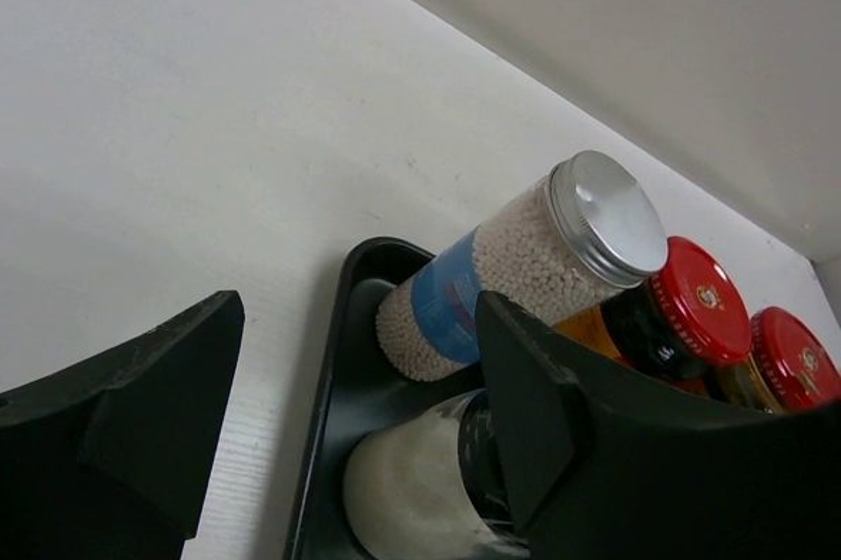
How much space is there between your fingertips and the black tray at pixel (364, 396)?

160 mm

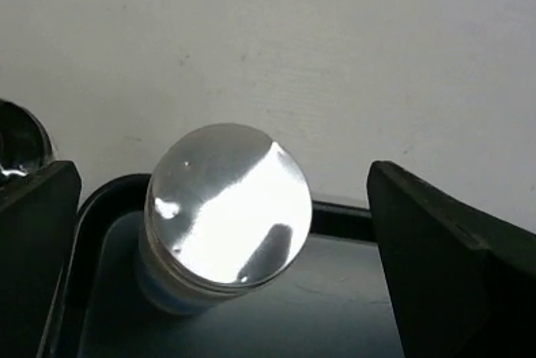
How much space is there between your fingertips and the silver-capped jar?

35 mm

